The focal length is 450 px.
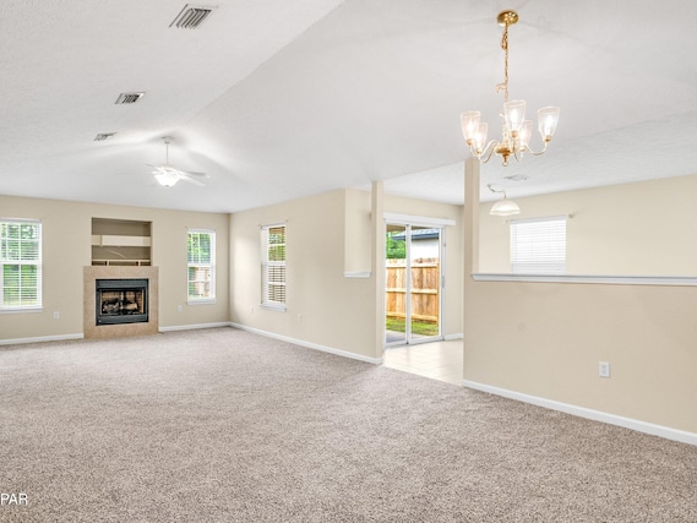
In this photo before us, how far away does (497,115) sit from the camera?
12.3ft

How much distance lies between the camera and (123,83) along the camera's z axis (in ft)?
9.33

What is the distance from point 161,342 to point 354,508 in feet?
19.6

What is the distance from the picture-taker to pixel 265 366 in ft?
18.6

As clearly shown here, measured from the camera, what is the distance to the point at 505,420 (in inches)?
149

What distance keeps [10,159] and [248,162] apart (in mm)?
2502

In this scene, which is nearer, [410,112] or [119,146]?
[410,112]

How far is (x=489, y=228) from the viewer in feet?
26.7

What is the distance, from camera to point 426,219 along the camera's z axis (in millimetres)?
7658

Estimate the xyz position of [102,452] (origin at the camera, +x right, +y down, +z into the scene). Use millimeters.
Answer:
(-1679, 1302, 2979)

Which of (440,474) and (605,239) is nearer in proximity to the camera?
(440,474)

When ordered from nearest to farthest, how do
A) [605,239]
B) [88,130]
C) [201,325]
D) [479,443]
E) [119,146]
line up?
[479,443], [88,130], [119,146], [605,239], [201,325]

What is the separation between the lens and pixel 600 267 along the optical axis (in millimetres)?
6736

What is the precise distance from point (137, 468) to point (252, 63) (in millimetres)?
2664

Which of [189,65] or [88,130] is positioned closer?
[189,65]

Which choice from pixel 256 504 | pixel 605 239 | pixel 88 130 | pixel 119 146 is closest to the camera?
pixel 256 504

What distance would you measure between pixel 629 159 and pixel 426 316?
13.1 ft

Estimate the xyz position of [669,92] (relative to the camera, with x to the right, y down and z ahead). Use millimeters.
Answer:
(2239, -1181, 3209)

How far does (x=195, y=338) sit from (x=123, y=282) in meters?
1.83

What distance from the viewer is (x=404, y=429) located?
11.6ft

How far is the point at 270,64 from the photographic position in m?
3.08

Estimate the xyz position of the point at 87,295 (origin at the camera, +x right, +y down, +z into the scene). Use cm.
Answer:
(-460, 60, 769)

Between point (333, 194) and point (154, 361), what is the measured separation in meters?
3.41
